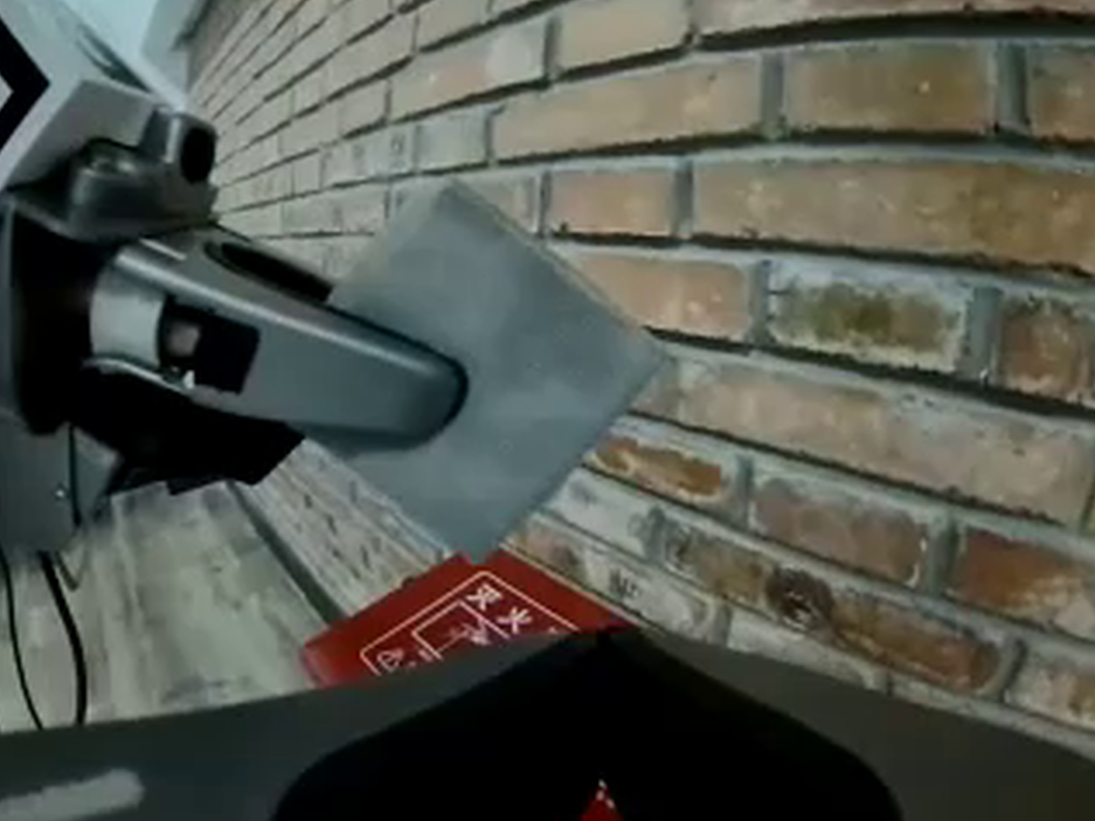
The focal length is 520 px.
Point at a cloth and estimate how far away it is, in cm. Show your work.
Pixel: (490, 358)
Edges: (346, 270), (574, 468)
Span in pixels = sqrt((574 - 346)**2 + (468 - 270)**2) = 302 px
Physical span ~ 9.5 cm
Depth = focal length * physical span / span in pixels = 520 * 9.5 / 302 = 16.4 cm
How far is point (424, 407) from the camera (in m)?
0.152
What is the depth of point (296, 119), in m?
0.659
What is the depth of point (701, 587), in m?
0.363
